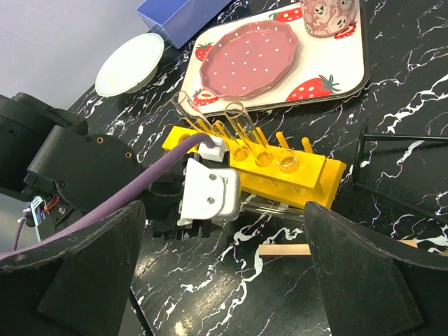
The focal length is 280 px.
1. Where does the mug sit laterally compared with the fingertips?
Right: 6.7 inches.
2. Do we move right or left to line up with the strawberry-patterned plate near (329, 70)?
Right.
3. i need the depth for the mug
~17.7 inches.
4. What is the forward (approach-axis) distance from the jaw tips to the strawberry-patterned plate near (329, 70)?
~13.2 inches.
